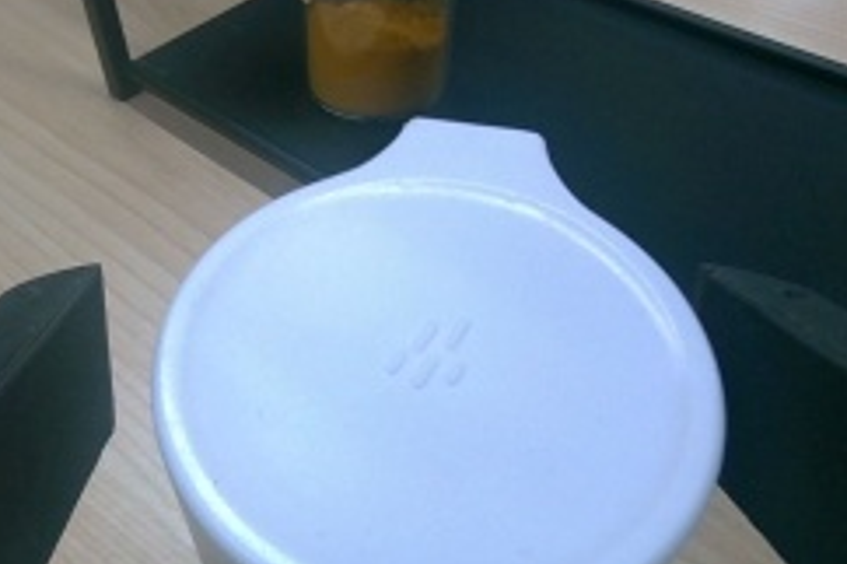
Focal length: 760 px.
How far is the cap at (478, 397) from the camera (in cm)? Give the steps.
Physical size ≈ 5.9 cm
Edge pixels: (155, 397), (722, 397)
Size in the image = 722 − 155 = 567 px
Distance from the camera = focal length × physical size / size in the image = 760 × 5.9 / 567 = 7.9 cm
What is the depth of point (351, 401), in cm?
7.9
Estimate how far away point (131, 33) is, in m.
0.40
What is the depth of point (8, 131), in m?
0.35
